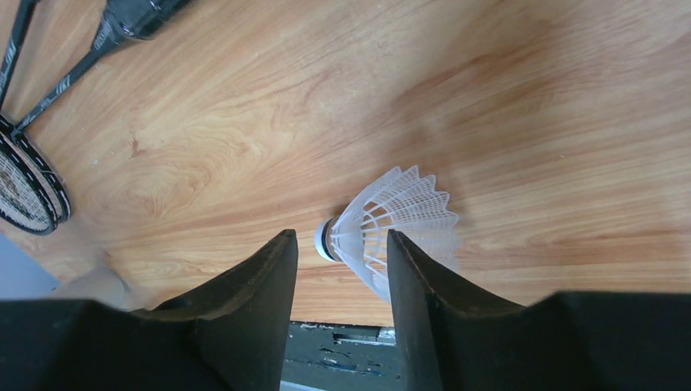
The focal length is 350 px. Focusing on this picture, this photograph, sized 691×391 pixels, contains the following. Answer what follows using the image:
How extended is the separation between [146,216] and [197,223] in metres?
0.073

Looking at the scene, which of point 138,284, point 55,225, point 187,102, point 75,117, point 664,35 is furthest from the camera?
point 138,284

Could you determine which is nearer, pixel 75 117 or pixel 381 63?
pixel 381 63

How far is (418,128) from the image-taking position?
0.155m

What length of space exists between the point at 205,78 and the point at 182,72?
0.017 meters

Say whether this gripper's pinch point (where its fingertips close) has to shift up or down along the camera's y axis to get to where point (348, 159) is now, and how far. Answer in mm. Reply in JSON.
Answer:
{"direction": "up", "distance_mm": 36}

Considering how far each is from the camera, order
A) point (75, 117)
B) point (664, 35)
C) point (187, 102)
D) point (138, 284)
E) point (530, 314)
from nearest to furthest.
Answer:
point (530, 314) → point (664, 35) → point (187, 102) → point (75, 117) → point (138, 284)

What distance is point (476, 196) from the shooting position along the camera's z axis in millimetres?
164

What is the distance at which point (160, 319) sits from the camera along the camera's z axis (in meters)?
0.044

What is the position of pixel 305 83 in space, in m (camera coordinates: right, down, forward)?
(-0.017, -0.052, 0.166)

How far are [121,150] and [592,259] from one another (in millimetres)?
319

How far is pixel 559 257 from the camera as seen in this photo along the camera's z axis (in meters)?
0.165

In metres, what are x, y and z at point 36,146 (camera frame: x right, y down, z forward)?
(-0.296, -0.046, 0.335)

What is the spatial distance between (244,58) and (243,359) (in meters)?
0.146

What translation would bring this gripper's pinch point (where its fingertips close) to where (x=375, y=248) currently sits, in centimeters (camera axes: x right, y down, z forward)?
(2.4, 1.1, 3.6)

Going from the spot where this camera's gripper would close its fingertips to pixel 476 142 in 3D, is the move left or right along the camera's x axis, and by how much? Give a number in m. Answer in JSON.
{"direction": "right", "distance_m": 0.063}

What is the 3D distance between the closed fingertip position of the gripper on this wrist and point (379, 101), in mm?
63

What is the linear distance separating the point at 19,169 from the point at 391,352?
0.392m

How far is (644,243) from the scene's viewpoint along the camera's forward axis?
14.4cm

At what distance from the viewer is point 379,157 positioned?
174 mm

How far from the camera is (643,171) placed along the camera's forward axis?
127 mm

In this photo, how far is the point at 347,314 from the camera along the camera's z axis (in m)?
0.283

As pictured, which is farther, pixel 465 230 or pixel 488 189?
pixel 465 230

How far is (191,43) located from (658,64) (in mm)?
194

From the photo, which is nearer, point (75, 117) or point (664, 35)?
point (664, 35)

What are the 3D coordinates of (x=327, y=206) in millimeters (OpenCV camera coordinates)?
(-8, 8, 213)

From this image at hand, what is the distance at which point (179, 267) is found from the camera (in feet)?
1.223
